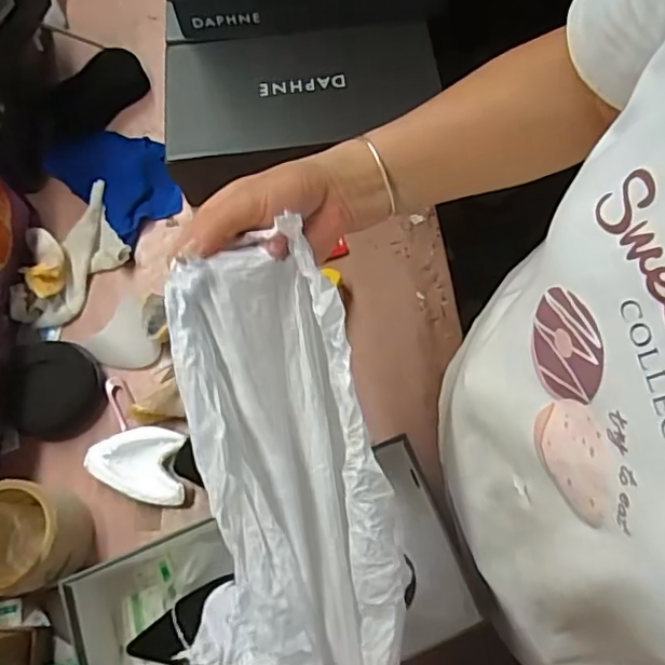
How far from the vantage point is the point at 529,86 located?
1.322 ft

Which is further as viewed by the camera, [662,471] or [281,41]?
[281,41]

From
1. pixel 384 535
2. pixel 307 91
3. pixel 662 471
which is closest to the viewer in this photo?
pixel 662 471

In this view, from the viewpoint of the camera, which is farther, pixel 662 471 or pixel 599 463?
pixel 599 463

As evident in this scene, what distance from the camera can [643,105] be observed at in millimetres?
262

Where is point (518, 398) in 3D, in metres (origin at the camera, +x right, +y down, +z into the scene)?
(0.102, 0.036, 0.350)

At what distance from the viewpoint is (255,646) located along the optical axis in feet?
1.22

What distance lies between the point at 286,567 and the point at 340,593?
36mm

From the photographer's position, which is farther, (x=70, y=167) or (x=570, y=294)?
(x=70, y=167)

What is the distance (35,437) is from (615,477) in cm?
55.2

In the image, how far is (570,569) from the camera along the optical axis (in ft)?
1.08

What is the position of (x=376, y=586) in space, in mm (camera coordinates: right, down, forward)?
(26, 145, 380)

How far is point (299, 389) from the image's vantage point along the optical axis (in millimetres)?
386

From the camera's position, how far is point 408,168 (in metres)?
0.42

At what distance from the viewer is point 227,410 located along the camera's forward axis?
1.211 feet

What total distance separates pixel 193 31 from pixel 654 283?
24.02 inches

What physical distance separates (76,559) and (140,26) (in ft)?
2.06

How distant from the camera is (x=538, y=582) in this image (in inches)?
14.81

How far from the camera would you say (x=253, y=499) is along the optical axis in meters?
0.37

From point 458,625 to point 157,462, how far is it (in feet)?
0.99

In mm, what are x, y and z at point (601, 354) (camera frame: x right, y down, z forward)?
(116, 9, 273)

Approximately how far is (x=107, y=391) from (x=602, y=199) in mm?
532

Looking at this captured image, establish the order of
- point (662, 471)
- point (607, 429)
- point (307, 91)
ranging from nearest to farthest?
point (662, 471) → point (607, 429) → point (307, 91)
